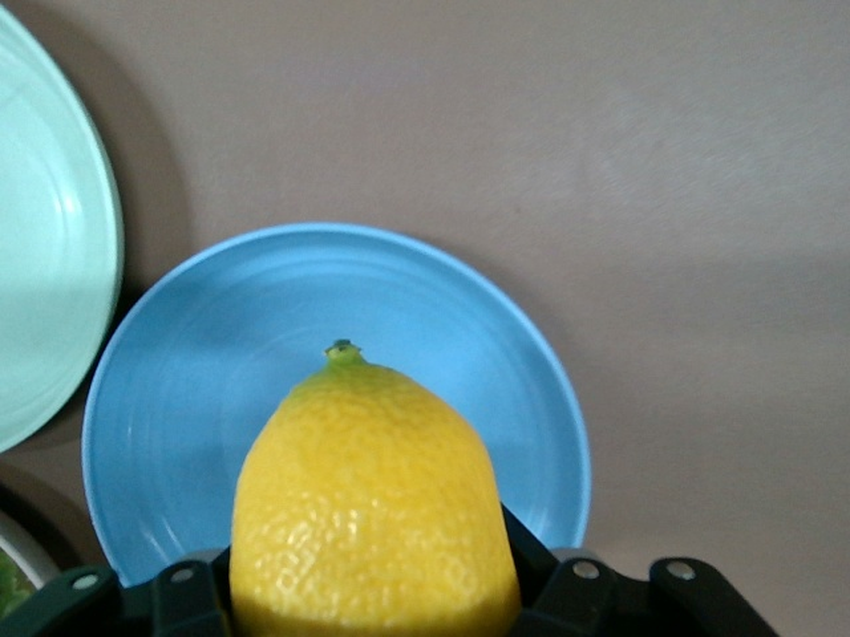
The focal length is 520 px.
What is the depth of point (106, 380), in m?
0.20
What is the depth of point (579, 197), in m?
0.20
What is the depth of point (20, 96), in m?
0.20
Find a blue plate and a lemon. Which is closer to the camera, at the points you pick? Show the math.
Blue plate: at (214, 345), depth ≈ 20.7 cm
Lemon: at (369, 523), depth ≈ 9.5 cm
Comparison: 9.5 < 20.7
Answer: lemon
